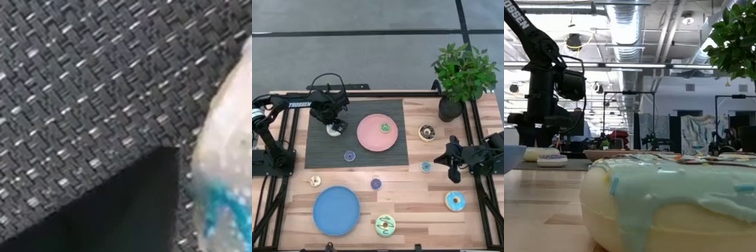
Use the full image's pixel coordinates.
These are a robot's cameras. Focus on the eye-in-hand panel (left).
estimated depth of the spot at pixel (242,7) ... 10.8 centimeters
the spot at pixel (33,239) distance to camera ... 7.2 centimeters
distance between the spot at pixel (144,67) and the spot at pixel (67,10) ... 2.1 centimeters
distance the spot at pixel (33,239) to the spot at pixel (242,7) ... 6.5 centimeters
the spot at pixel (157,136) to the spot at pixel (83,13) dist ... 3.3 centimeters
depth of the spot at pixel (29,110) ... 13.3 centimeters
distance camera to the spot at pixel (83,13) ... 11.9 centimeters
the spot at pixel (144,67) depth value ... 12.0 centimeters
